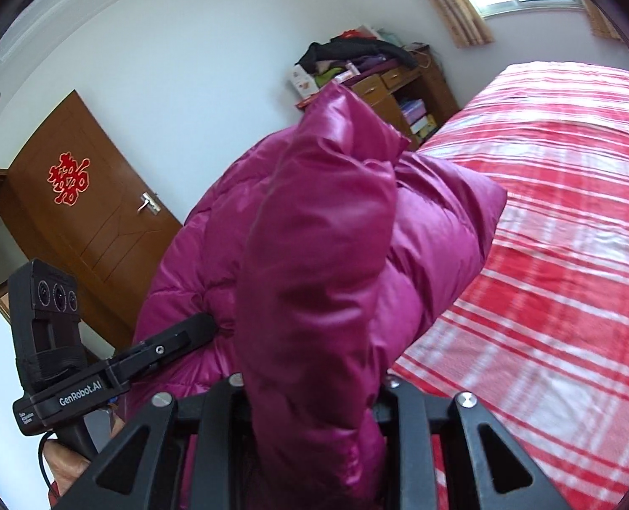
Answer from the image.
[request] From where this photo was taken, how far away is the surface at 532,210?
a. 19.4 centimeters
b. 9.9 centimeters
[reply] a. 19.4 centimeters
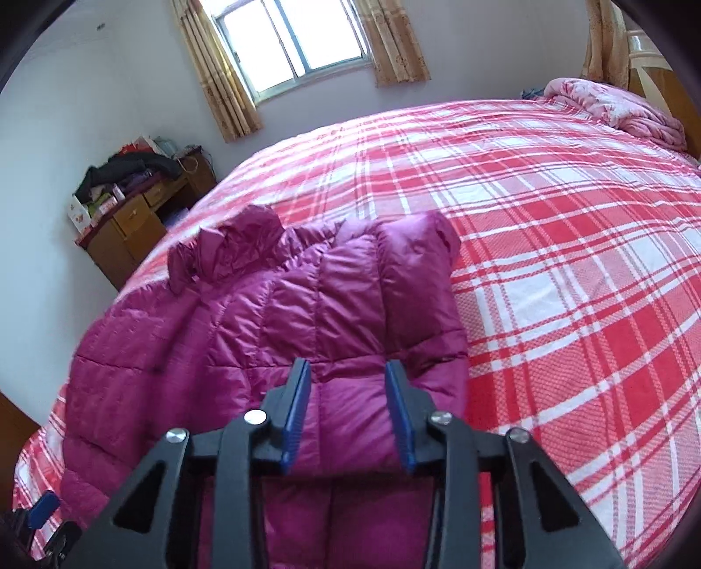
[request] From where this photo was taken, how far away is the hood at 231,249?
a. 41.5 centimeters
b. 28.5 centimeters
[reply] b. 28.5 centimeters
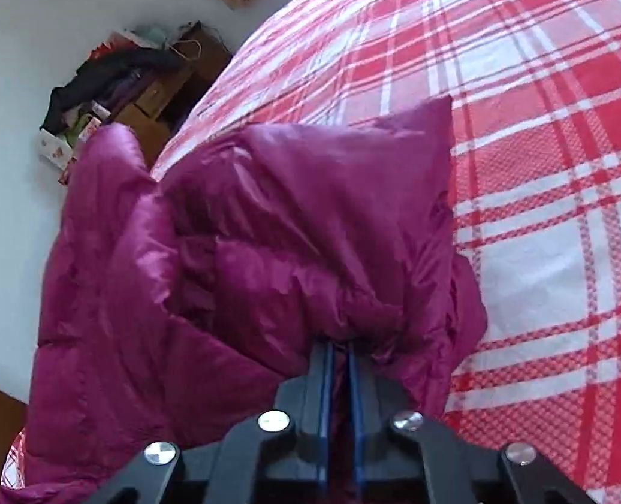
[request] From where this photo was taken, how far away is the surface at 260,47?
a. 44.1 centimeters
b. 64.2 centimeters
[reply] b. 64.2 centimeters
